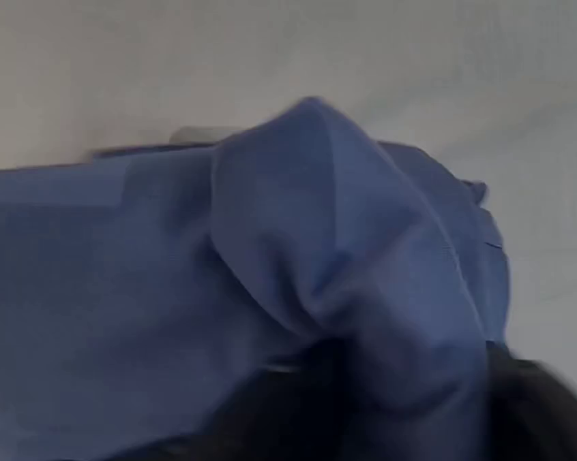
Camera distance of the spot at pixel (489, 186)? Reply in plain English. Looking through the camera, the spot at pixel (489, 186) is about 0.197 m away.
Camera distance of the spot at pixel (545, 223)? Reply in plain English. Looking through the camera, the spot at pixel (545, 223) is about 0.202 m away.
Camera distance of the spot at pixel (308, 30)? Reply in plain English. Looking through the camera, the spot at pixel (308, 30) is about 0.190 m away.
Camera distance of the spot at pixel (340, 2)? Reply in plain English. Looking through the camera, the spot at pixel (340, 2) is about 0.195 m away.
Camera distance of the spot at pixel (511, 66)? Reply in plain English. Looking through the camera, the spot at pixel (511, 66) is about 0.212 m away.
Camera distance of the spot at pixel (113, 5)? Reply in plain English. Looking through the camera, the spot at pixel (113, 5) is about 0.174 m away.
